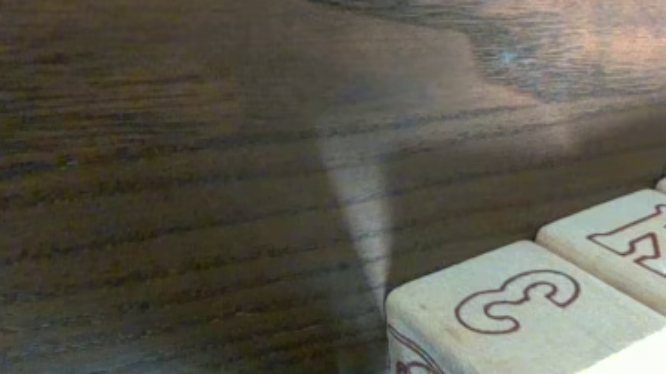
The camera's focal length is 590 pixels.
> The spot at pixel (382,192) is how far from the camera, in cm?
8.7 cm.
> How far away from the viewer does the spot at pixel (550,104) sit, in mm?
96 mm.
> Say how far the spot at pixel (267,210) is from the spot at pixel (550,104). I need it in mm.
50 mm.
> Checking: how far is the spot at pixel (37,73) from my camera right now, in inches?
2.5 in.
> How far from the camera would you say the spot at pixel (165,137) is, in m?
0.072 m.
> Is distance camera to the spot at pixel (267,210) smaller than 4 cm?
No.
